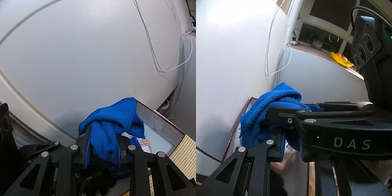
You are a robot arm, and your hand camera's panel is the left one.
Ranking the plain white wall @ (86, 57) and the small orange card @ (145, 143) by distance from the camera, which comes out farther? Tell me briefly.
The small orange card is further away.
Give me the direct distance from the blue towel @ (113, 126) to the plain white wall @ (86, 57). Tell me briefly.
That's roughly 5.4 inches.
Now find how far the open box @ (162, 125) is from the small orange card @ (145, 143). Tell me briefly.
roughly 3.2 inches
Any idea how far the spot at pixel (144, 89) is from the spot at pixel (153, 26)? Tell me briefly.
Roughly 8.3 inches in a straight line.
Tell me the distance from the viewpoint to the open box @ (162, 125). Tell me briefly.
Around 8.1 inches.
